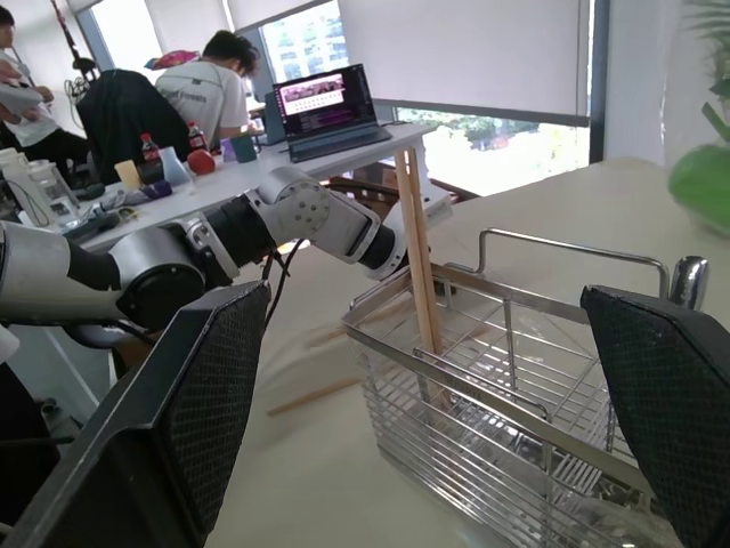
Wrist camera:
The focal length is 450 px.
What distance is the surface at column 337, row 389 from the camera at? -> 42.3 cm
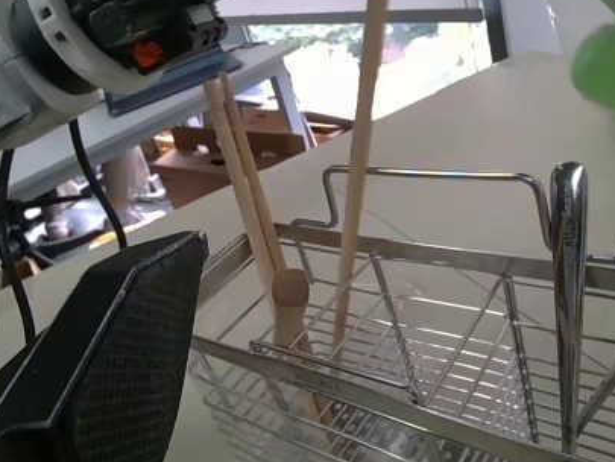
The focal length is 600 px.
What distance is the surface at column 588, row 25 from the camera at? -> 55.5 cm
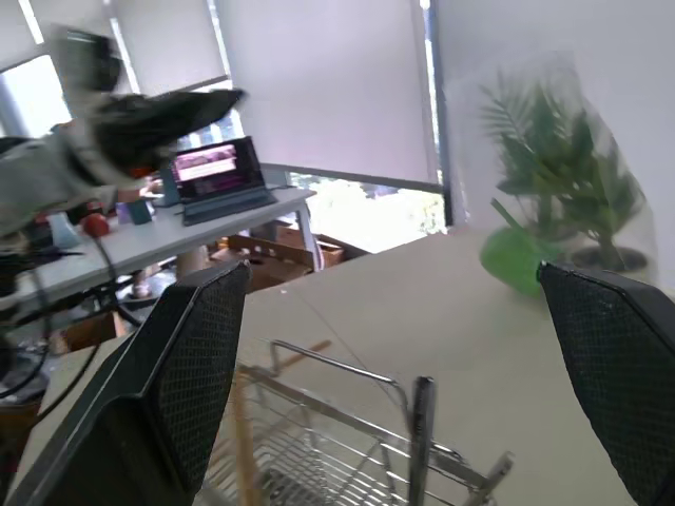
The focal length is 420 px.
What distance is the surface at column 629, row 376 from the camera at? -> 7.0 cm
